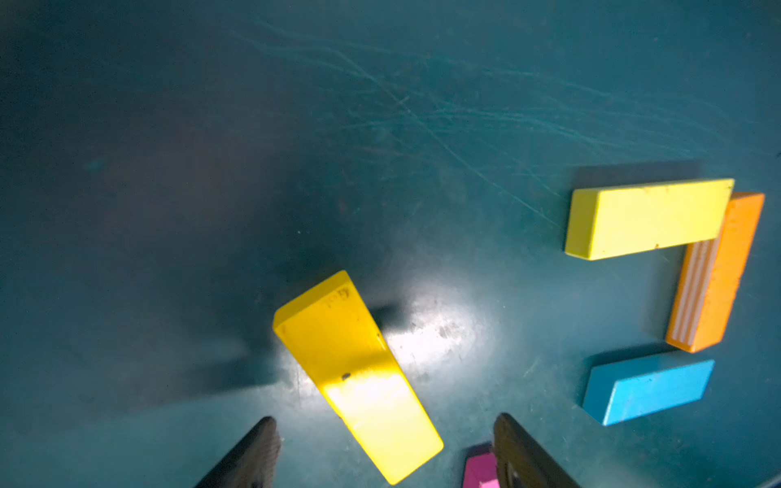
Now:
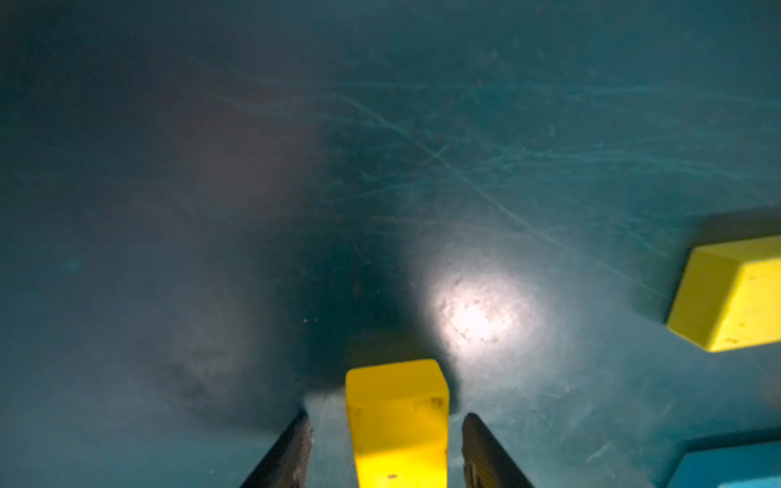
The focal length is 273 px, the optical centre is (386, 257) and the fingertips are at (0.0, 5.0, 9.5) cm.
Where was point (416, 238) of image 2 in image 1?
[387, 166]
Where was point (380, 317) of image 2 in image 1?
[359, 232]
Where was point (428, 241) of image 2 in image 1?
[396, 170]
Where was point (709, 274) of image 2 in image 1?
[583, 203]
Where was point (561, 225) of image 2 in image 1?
[488, 165]
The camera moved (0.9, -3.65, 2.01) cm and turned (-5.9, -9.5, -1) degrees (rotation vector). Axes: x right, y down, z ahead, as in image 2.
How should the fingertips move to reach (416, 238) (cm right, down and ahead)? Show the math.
Same point in image 1: (387, 166)
Lens distortion: small
With the camera's turn undone = (387, 166) rotated by (5.9, 9.5, 1) degrees = (436, 132)
Disparity in y = 132 - 238 = -106 px
Pixels from centre = 132 - 257 = -125 px
Depth = (focal length * move down - pixels from centre * move ahead) / disparity = (273 * (-3.65) - (-125) * 2.01) / (-106) = (-996.45 - (-251.25)) / (-106) = -745.2 / (-106) = 7.0 cm
Right of the camera = (x - centre x) * depth / focal length = (416 - 386) * 7.0 / 273 = 0.8 cm
Down from the camera = (y - centre y) * depth / focal length = (238 - 257) * 7.0 / 273 = -0.5 cm
From the fingertips = (right, down, depth) - fingertips = (0.8, -0.5, 7.0) - (0.0, 5.0, 9.5) = (0.8, -5.5, -2.5) cm
Between the fingers? no
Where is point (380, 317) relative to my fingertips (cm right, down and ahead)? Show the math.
Same point in image 1: (359, 232)
Lens distortion: small
With the camera's turn undone = (359, 232) rotated by (5.9, 9.5, 1) degrees = (405, 203)
Disparity in y = 203 - 317 = -114 px
Pixels from centre = 203 - 257 = -54 px
Depth = (focal length * move down - pixels from centre * move ahead) / disparity = (273 * (-3.65) - (-54) * 2.01) / (-114) = (-996.45 - (-108.54)) / (-114) = -887.91 / (-114) = 7.8 cm
Right of the camera = (x - centre x) * depth / focal length = (380 - 386) * 7.8 / 273 = -0.2 cm
Down from the camera = (y - centre y) * depth / focal length = (317 - 257) * 7.8 / 273 = 1.7 cm
From the fingertips = (right, down, depth) - fingertips = (-0.2, 1.7, 7.8) - (0.0, 5.0, 9.5) = (-0.2, -3.3, -1.7) cm
Between the fingers? no
